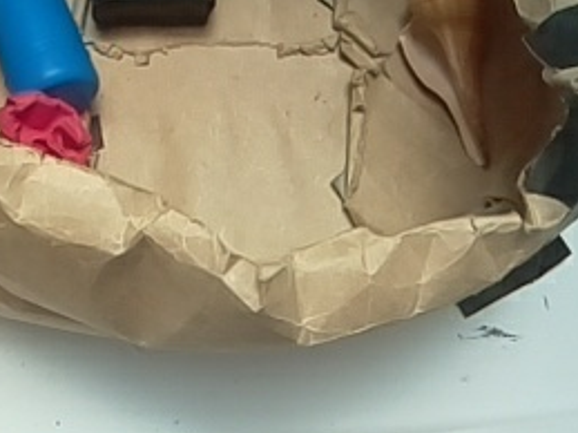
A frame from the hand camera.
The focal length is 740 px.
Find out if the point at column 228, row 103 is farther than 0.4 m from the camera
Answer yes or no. no
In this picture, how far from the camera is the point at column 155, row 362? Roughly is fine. Its depth is about 27 cm.
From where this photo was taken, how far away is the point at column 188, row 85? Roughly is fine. The depth is 29 cm.
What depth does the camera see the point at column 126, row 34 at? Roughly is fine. About 29 cm.
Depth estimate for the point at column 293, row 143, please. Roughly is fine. Around 29 cm.
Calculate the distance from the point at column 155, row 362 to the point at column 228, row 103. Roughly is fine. It's about 10 cm.
